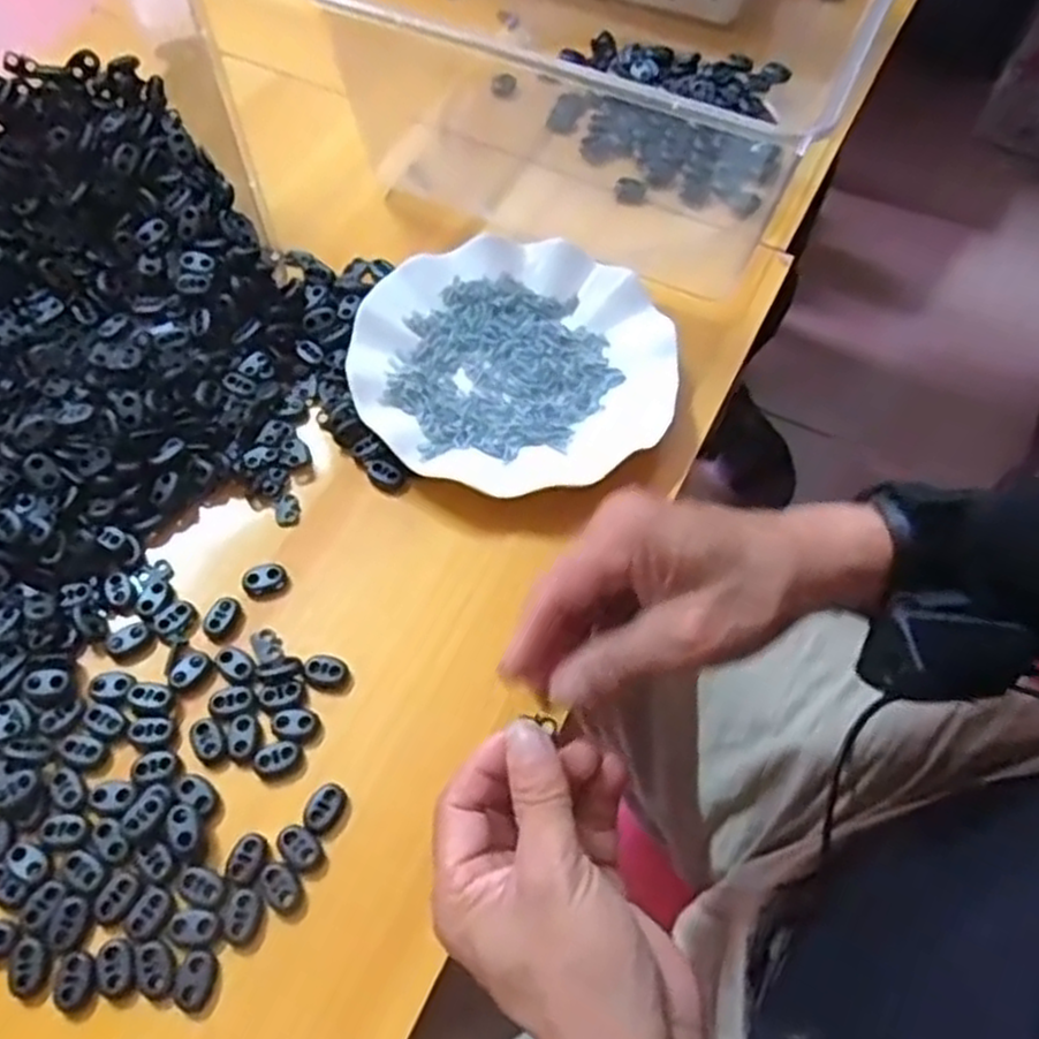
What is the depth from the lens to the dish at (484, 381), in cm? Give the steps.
Edges: (345, 364), (678, 364)
Actual size across the view ≈ 19.4 cm
Size in the image = 678 − 345 = 333 px
Focal length ≈ 850 px
Depth = focal length × actual size ÷ size in the image = 850 × 19.4 ÷ 333 = 49.5 cm
